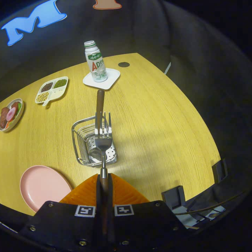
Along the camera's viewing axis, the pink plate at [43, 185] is 21.5 centimetres out.
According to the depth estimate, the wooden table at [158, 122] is 31.8 centimetres from the camera.
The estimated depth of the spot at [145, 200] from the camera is 7.8 centimetres.
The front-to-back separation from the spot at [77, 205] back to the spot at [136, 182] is 18.3 centimetres.
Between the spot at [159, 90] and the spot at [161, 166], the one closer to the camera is the spot at [161, 166].
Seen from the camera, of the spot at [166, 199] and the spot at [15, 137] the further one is the spot at [15, 137].
